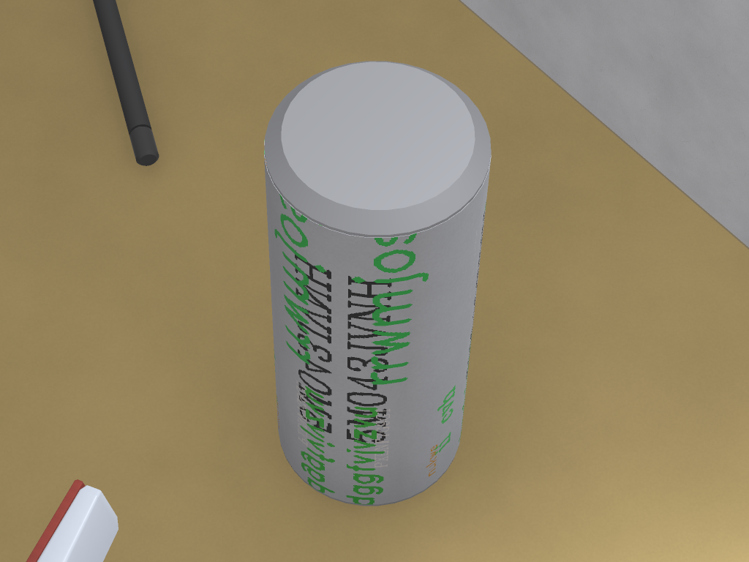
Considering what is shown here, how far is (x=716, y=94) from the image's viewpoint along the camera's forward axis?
1.067 metres

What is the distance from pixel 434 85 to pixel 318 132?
3.1 cm

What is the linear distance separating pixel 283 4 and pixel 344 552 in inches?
8.38

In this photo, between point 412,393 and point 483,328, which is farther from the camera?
point 483,328

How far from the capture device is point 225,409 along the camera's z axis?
0.531 m

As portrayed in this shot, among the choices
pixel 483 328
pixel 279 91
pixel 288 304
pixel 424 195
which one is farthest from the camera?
pixel 279 91

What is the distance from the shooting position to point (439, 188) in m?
0.409

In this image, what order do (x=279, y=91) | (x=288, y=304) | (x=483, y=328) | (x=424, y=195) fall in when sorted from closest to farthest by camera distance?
(x=424, y=195) < (x=288, y=304) < (x=483, y=328) < (x=279, y=91)

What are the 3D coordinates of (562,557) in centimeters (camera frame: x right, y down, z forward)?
(5.2, 7.7, 50.4)

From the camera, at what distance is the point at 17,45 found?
2.015ft

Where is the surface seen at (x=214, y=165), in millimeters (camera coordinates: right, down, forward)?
(-52, -37, 585)

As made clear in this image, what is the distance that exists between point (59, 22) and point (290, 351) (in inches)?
8.23

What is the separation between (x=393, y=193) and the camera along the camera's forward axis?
40.8 centimetres

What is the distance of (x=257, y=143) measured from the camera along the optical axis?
0.590 meters

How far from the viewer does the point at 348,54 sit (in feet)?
2.015

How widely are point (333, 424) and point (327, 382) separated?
20mm

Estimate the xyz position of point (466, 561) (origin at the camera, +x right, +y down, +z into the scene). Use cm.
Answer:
(2.6, 7.8, 50.3)

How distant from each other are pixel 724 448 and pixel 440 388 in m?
0.103

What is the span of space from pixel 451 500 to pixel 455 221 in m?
0.127

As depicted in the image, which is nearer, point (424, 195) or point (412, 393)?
point (424, 195)

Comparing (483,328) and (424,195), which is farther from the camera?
(483,328)

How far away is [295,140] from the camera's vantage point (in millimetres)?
416

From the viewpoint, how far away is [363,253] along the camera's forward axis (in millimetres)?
412
